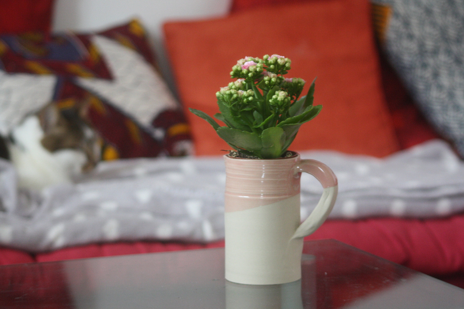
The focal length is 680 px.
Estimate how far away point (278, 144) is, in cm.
74.7
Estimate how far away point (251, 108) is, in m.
0.749
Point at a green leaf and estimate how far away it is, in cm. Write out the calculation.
Location: (240, 138)
Edge pixels: (215, 130), (262, 146)
Span in the image = sqrt((262 - 215)**2 + (146 - 130)**2) = 50 px
Actual span ~ 5.4 cm
Depth = focal length * actual span / span in the image = 680 * 5.4 / 50 = 73.4 cm
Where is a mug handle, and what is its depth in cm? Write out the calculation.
Location: (324, 199)
Edge pixels: (313, 232), (320, 162)
Span in the image = sqrt((320 - 313)**2 + (232 - 162)**2) = 70 px
Actual span ~ 7.9 cm
Depth = focal length * actual span / span in the image = 680 * 7.9 / 70 = 76.7 cm
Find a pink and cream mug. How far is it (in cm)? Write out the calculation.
Location: (270, 216)
Edge pixels: (250, 283), (289, 157)
Span in the image = sqrt((289 - 250)**2 + (283 - 157)**2) = 132 px
Actual span ~ 14.7 cm
Depth = focal length * actual span / span in the image = 680 * 14.7 / 132 = 75.7 cm
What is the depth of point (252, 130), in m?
0.757
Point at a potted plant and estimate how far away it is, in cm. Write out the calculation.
Location: (266, 171)
Edge pixels: (264, 56), (269, 282)
Span in the image = sqrt((269 - 264)**2 + (282 - 56)**2) = 226 px
Actual span ~ 25.2 cm
Depth = focal length * actual span / span in the image = 680 * 25.2 / 226 = 75.8 cm
